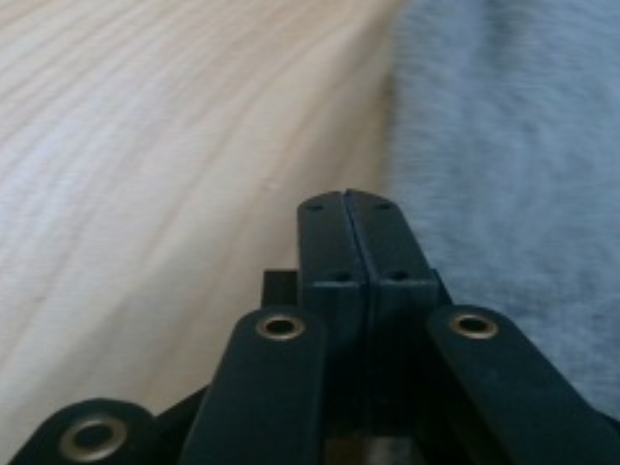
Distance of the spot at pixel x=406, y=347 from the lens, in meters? around 0.084 m
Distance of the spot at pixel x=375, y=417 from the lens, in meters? around 0.085 m
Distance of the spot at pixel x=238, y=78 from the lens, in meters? around 0.163 m
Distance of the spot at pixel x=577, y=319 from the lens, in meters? around 0.133 m
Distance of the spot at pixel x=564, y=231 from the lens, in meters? around 0.145 m
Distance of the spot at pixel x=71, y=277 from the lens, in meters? around 0.123 m
